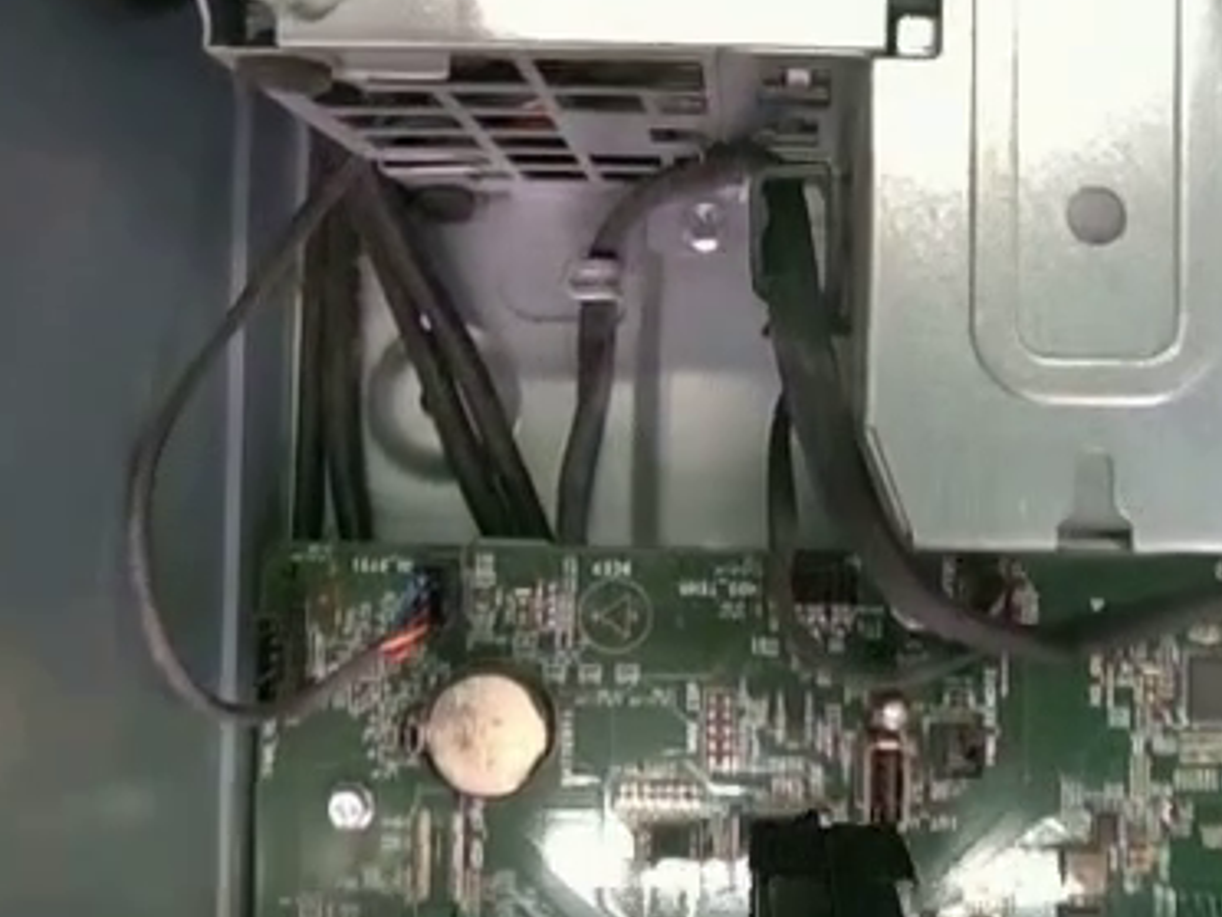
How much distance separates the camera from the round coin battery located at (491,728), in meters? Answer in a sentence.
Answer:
The depth of the round coin battery located at (491,728) is 0.214 meters.
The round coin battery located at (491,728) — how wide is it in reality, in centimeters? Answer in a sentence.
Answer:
The round coin battery located at (491,728) measures 2.1 centimeters across.
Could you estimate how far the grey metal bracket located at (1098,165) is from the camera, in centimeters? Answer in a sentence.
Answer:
The camera is separated from the grey metal bracket located at (1098,165) by 14.0 centimeters.
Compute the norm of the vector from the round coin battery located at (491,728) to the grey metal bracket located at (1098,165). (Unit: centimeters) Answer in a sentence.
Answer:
Measured point to point, the round coin battery located at (491,728) and the grey metal bracket located at (1098,165) are 13.6 centimeters apart.
